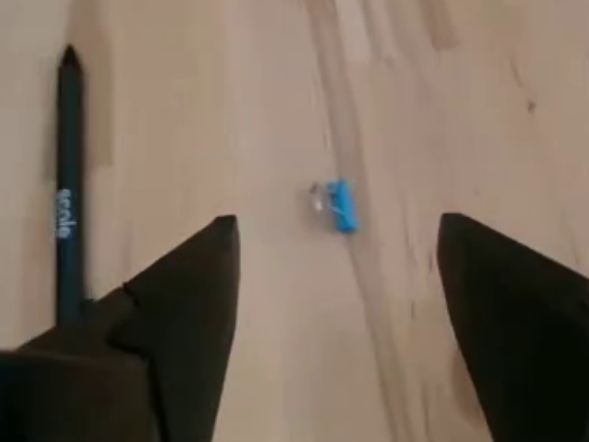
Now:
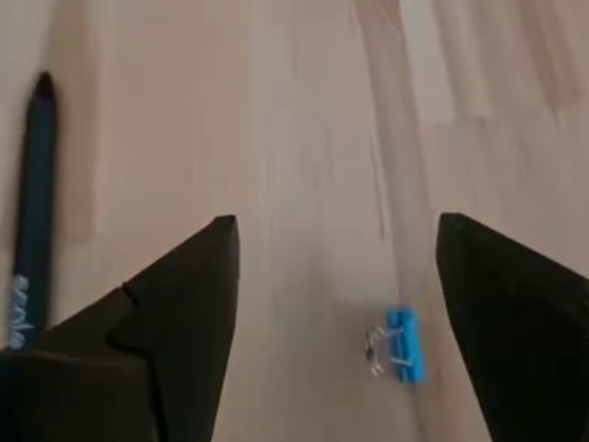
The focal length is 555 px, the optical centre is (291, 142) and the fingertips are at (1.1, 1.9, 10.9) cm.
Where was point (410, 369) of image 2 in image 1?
[344, 218]
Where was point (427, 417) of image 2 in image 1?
[358, 255]
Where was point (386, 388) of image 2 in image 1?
[328, 239]
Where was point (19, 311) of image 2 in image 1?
[65, 212]
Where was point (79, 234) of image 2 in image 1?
[104, 160]
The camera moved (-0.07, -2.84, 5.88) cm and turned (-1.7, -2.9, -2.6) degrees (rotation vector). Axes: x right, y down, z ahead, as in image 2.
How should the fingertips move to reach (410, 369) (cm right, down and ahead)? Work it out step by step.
Same point in image 1: (344, 218)
Lens distortion: small
With the camera's turn undone = (344, 218) rotated by (1.7, 2.9, 2.6) degrees = (369, 205)
Disparity in y = 205 − 369 = -164 px
Pixels from centre = 205 − 142 = 63 px
Depth = (focal length × move down − pixels from centre × move ahead) / disparity = (555 × (-2.84) − 63 × 5.88) / (-164) = (-1576.2 − 370.44) / (-164) = -1946.64 / (-164) = 11.9 cm
Right of the camera = (x − centre x) × depth / focal length = (410 − 291) × 11.9 / 555 = 2.6 cm
Down from the camera = (y − centre y) × depth / focal length = (369 − 142) × 11.9 / 555 = 4.9 cm
Offset = (right, down, depth) − fingertips = (2.6, 4.9, 11.9) − (1.1, 1.9, 10.9) = (1.5, 3.0, 1.0) cm
Is that point where the fingertips would close? no
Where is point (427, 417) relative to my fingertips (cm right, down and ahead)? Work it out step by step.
Same point in image 1: (358, 255)
Lens distortion: small
With the camera's turn undone = (358, 255) rotated by (1.7, 2.9, 2.6) degrees = (381, 242)
Disparity in y = 242 − 417 = -175 px
Pixels from centre = 242 − 142 = 100 px
Depth = (focal length × move down − pixels from centre × move ahead) / disparity = (555 × (-2.84) − 100 × 5.88) / (-175) = (-1576.2 − 588) / (-175) = -2164.2 / (-175) = 12.4 cm
Right of the camera = (x − centre x) × depth / focal length = (427 − 291) × 12.4 / 555 = 3.0 cm
Down from the camera = (y − centre y) × depth / focal length = (417 − 142) × 12.4 / 555 = 6.1 cm
Offset = (right, down, depth) − fingertips = (3.0, 6.1, 12.4) − (1.1, 1.9, 10.9) = (1.9, 4.2, 1.5) cm
Is that point where the fingertips would close? no
